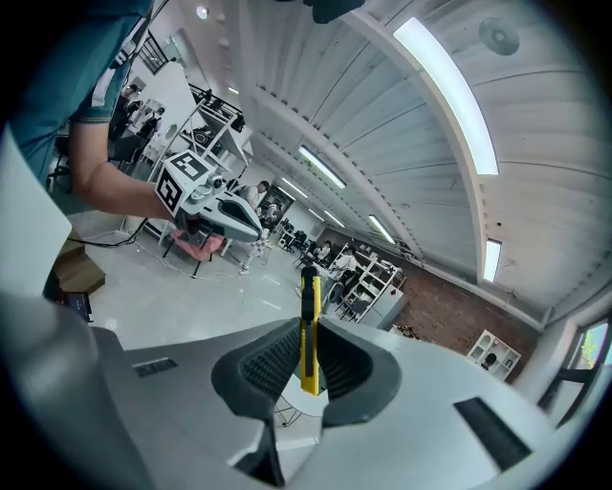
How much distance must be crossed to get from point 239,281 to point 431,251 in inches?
244.11

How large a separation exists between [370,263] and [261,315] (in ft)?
18.039

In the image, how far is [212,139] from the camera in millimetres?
2065

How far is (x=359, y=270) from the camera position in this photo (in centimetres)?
694.2

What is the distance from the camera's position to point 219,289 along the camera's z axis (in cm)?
238.8

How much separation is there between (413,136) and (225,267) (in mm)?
4480

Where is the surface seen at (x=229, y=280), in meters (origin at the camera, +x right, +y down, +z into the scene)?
(-1.645, 0.752, 2.798)

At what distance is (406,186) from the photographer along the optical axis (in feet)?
9.044

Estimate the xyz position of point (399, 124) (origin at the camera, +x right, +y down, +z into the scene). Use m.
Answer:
(1.427, -1.862, 1.616)

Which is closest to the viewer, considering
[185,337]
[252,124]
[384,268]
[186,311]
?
[185,337]

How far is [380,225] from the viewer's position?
4.459m

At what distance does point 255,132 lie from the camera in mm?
4810

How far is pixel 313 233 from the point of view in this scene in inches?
315.35

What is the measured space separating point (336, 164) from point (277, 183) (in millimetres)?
4248

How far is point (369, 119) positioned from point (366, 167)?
54.49 inches

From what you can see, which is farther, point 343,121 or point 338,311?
point 338,311

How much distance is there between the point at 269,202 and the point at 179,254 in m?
5.363

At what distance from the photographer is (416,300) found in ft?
14.908

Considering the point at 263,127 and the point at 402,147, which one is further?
the point at 263,127

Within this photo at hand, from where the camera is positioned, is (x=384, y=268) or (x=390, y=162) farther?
(x=384, y=268)

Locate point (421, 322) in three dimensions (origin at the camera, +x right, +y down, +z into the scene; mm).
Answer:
(4030, 2739, 3942)

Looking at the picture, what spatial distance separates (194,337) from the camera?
51.70 inches

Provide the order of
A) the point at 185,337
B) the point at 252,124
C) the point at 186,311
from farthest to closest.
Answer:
the point at 252,124 > the point at 186,311 > the point at 185,337
